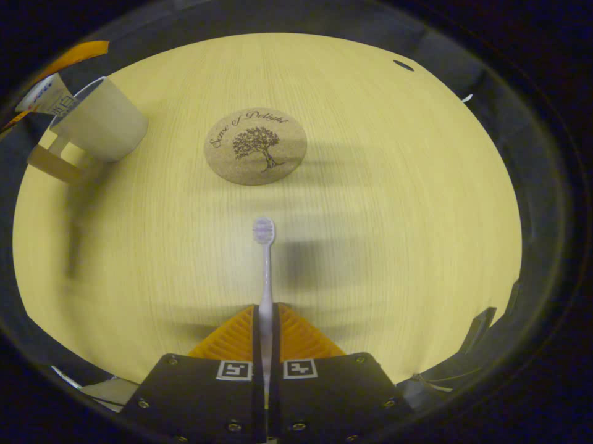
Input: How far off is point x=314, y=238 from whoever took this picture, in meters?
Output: 0.157
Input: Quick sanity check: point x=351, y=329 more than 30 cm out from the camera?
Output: No.
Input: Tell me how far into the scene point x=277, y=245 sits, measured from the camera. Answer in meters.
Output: 0.153
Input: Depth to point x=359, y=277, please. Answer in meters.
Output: 0.154
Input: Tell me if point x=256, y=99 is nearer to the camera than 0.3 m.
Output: Yes.
